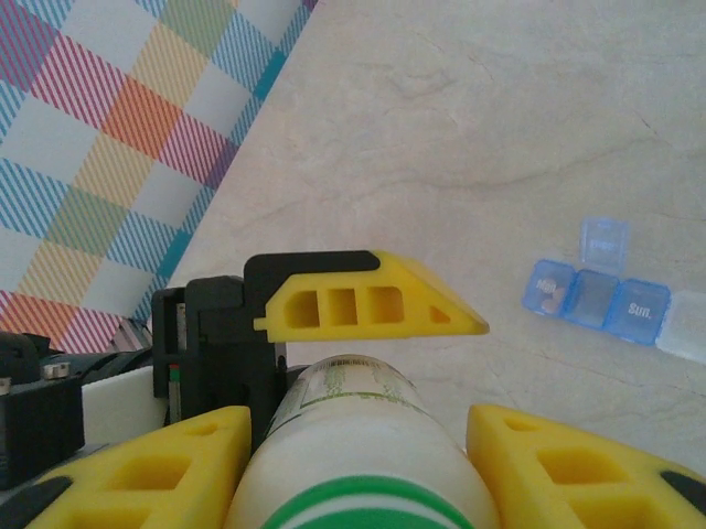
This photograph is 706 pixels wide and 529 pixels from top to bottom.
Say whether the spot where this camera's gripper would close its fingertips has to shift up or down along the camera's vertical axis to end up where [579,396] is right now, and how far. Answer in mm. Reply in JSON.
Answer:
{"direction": "down", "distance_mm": 56}

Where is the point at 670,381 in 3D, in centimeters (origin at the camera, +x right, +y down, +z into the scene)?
(20.4, 7.4, 27.2)

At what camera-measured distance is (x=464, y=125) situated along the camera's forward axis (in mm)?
428

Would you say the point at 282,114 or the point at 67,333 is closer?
the point at 282,114

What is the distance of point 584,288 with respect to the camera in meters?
0.301

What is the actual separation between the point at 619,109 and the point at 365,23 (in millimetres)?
363

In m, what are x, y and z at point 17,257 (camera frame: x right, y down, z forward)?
(-0.458, -0.012, 0.595)

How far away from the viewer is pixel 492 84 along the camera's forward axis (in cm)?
42.4

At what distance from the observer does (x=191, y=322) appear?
13.3 cm

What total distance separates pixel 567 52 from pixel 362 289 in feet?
1.253

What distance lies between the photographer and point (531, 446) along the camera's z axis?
0.230 feet

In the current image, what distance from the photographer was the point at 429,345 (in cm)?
38.0

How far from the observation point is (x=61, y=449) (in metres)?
0.087

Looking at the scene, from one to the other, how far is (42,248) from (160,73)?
30.3cm

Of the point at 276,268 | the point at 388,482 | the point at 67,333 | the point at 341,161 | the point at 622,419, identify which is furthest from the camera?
the point at 67,333

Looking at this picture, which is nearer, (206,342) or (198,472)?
(198,472)

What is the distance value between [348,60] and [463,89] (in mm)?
200

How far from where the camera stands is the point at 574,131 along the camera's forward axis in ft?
1.180

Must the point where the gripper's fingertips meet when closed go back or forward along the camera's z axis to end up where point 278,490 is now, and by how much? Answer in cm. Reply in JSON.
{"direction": "back", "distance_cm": 2.9}

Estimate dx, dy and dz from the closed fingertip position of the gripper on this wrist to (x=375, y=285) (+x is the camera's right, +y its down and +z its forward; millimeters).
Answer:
(6, -29, 29)

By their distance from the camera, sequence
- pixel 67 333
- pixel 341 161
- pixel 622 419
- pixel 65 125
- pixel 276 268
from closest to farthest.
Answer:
pixel 276 268, pixel 622 419, pixel 341 161, pixel 65 125, pixel 67 333

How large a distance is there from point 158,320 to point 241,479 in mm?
74

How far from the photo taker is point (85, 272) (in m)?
0.662

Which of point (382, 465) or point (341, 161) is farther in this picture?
point (341, 161)

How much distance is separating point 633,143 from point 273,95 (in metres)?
0.499

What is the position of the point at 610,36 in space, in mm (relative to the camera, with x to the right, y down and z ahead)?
(224, -195, 365)

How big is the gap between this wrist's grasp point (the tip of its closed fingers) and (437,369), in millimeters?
291
